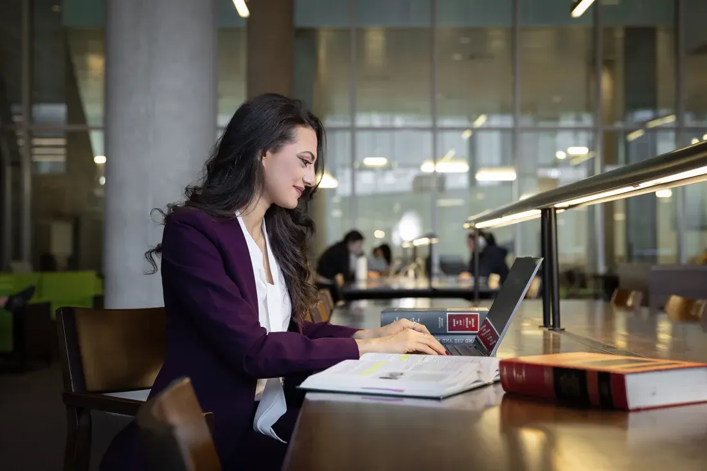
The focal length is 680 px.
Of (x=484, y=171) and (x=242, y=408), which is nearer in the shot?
(x=242, y=408)

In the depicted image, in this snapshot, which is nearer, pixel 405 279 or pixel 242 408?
pixel 242 408

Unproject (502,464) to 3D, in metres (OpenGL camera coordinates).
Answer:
(0.17, -0.25, -0.76)

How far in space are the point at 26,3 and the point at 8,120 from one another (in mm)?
1866

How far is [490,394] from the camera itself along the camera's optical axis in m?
1.13

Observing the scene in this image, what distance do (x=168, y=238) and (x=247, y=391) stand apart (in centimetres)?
39

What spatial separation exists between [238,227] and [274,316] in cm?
25

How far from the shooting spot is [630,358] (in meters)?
1.18

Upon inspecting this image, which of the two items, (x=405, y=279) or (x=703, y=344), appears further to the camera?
(x=405, y=279)

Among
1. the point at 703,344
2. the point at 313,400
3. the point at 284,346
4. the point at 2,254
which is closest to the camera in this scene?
the point at 313,400

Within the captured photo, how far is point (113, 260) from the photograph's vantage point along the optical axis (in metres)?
3.63

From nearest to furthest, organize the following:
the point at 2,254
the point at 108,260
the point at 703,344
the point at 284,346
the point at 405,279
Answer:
the point at 284,346 < the point at 703,344 < the point at 108,260 < the point at 405,279 < the point at 2,254

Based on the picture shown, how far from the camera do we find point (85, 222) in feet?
34.7

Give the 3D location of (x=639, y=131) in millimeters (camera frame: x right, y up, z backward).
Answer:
(4515, 1642, -10750)

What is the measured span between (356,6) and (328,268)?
5.37 meters

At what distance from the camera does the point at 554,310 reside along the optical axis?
2193 millimetres

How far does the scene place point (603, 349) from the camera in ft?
5.52

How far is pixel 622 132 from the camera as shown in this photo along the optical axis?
423 inches

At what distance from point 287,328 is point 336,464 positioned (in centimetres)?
117

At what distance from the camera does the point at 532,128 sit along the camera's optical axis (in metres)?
10.8

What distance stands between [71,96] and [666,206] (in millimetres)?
9472

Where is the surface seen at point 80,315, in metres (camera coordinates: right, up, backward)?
(-0.75, -0.22, -1.87)

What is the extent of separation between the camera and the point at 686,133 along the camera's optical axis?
10703 millimetres
